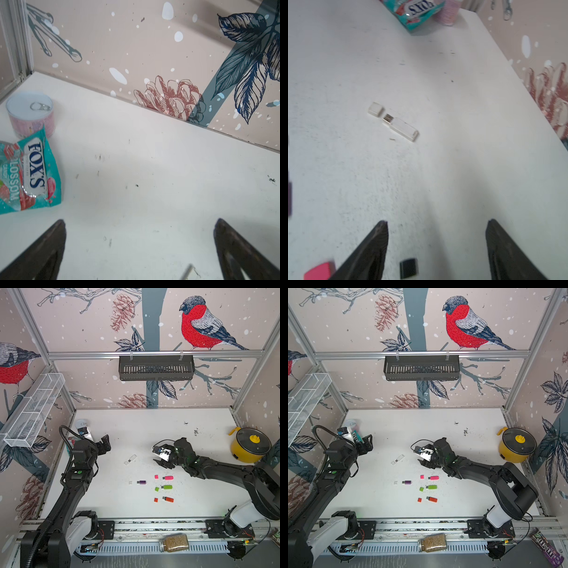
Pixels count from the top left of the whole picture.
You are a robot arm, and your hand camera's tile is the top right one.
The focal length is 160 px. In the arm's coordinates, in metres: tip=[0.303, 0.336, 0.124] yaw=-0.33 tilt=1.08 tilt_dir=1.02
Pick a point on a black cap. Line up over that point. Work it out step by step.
Black cap: pixel (408, 267)
Spot straight below the gripper: (402, 236)
Offset right in the image ≈ 0.010 m
Offset up in the image ≈ -0.027 m
Image right, in the arm's axes = (cos(yaw), sin(yaw)) = (cos(-0.33), sin(-0.33)) = (0.946, -0.324)
Image up, in the arm's axes = (-sin(yaw), cos(yaw)) = (0.324, 0.946)
Move = offset right × image right + offset up × image up = 0.010 × (0.946, -0.324) + (-0.027) × (0.324, 0.946) = (0.001, -0.029) m
Target = tip + move = (0.303, 0.336) + (0.001, -0.029) = (0.304, 0.307) m
Distance to move = √(0.001² + (-0.029)²) = 0.029 m
Lined up to begin with (within 0.02 m)? 0.029 ≥ 0.02, so no
